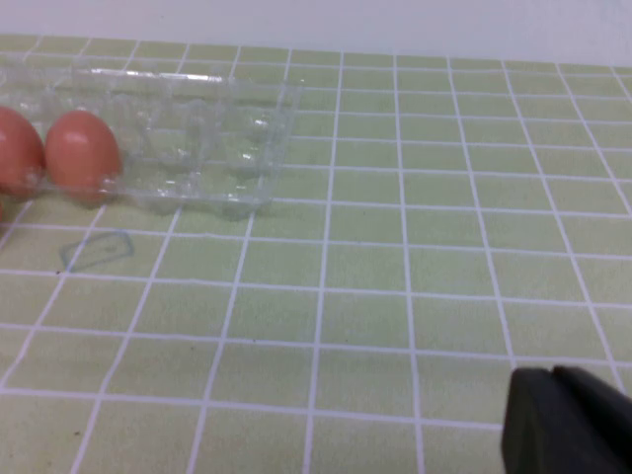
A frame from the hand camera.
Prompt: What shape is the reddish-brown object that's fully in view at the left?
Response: Rounded, like an egg

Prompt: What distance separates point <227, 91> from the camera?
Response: Measured from the camera, point <227, 91> is 491 mm away.

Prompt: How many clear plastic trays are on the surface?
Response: Just one

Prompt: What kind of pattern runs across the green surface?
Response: It has a grid of pale, light-coloured lines crossing each other.

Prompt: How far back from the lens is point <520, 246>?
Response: The camera sees point <520, 246> at a depth of 365 mm.

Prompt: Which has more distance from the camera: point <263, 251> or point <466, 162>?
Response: When point <466, 162> and point <263, 251> are compared by camera distance, the farther is point <466, 162>.

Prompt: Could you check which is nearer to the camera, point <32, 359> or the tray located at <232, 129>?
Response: When point <32, 359> and the tray located at <232, 129> are compared by distance to the camera, the closer is point <32, 359>.

